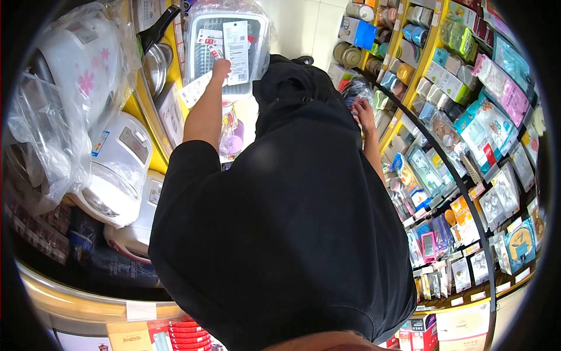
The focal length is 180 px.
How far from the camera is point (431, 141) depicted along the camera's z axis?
0.652 m

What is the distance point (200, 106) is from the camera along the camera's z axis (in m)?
0.354

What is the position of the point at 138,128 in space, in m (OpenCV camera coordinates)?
(-0.299, -0.104, 0.294)

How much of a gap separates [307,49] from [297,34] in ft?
0.447

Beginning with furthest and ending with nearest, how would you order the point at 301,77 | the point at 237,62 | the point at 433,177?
the point at 433,177 > the point at 237,62 > the point at 301,77

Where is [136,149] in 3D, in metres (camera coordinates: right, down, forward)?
(-0.282, -0.054, 0.280)

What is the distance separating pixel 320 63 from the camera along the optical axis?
3.633 feet

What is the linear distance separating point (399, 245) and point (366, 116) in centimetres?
40.0

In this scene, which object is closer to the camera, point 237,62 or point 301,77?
point 301,77

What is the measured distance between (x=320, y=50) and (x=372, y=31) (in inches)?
16.51

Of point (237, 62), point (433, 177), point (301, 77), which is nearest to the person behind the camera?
point (301, 77)

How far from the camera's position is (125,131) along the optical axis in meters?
0.256

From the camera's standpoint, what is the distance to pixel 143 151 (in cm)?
30.5

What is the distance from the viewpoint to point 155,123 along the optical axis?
36.2cm

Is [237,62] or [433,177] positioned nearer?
[237,62]

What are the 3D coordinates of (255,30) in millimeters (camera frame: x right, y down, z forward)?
(-78, -552, 512)

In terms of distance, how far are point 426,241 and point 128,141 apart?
53.08 inches

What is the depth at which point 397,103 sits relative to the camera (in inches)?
33.19

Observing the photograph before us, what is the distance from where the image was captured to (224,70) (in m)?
0.481

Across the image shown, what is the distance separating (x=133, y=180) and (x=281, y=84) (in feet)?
1.564

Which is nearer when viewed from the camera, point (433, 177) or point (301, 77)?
point (301, 77)

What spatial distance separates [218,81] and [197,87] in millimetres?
224

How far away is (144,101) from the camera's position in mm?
307
